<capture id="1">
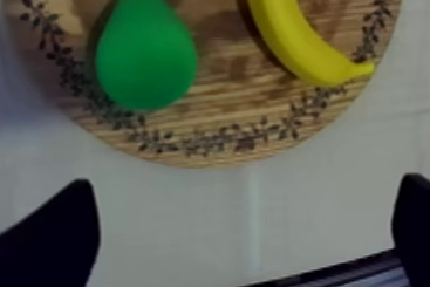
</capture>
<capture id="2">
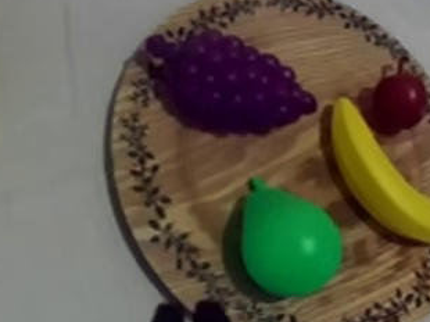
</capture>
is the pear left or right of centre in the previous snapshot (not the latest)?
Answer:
left
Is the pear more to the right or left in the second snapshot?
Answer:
right
